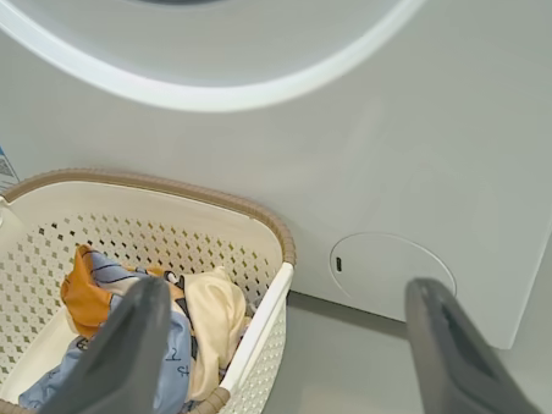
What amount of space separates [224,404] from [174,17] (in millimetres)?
274

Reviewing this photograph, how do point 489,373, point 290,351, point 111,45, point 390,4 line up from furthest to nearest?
1. point 290,351
2. point 111,45
3. point 390,4
4. point 489,373

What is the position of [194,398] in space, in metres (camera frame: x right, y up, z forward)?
(-0.062, -0.145, 0.441)

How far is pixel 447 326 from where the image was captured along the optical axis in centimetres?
10.0

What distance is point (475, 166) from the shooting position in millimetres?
401

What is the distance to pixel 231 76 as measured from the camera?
0.45 m

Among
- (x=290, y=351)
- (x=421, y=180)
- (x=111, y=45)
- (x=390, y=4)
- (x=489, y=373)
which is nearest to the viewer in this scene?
(x=489, y=373)

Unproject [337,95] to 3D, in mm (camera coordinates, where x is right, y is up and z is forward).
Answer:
(40, 73, 409)

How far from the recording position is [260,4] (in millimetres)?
415

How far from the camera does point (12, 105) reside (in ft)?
1.80

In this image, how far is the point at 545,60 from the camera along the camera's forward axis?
34.2 centimetres

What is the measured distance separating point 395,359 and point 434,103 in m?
0.25

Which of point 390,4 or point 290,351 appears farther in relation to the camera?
point 290,351

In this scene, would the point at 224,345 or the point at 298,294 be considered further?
the point at 298,294

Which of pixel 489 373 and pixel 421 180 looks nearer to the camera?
pixel 489 373

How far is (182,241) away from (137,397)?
466 millimetres

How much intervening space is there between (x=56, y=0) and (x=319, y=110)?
224 millimetres

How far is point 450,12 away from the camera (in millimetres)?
348

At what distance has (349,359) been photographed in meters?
0.54

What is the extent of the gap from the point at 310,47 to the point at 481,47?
0.11 metres

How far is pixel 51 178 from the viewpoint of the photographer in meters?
0.54

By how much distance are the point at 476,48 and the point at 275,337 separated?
246 millimetres

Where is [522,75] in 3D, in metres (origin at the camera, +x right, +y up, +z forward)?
(0.139, 0.075, 0.353)
